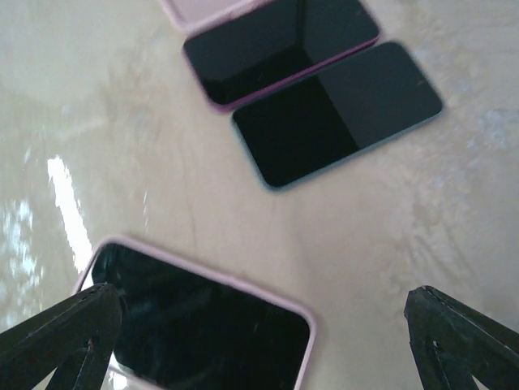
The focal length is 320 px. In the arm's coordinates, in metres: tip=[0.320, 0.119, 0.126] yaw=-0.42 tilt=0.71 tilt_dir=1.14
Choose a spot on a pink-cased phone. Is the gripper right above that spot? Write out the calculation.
Pink-cased phone: at (150, 251)
Where the gripper would land: (261, 289)
Gap right in the picture: about -0.072 m
Gap up in the picture: about 0.023 m
Picture right, in the arm's axes = (cos(yaw), sin(yaw)) = (cos(-0.42), sin(-0.42)) = (0.913, -0.408)
Picture up, in the arm's axes = (-sin(yaw), cos(yaw)) = (0.408, 0.913)
Move = gap right * picture right + gap up * picture up = -0.072 * (0.913, -0.408) + 0.023 * (0.408, 0.913) = (-0.056, 0.050) m
New position = tip + move = (0.320, 0.119) + (-0.056, 0.050) = (0.264, 0.169) m
Distance to move = sqrt((-0.056)^2 + 0.050^2) = 0.075 m
Lined up (within 0.02 m)? 0.075 >= 0.02, so no
